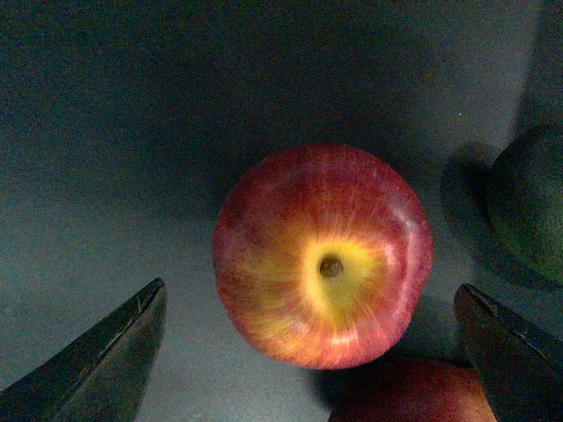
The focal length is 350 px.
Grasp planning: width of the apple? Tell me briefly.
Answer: Something like 6.8 cm.
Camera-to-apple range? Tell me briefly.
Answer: Roughly 10.0 cm.
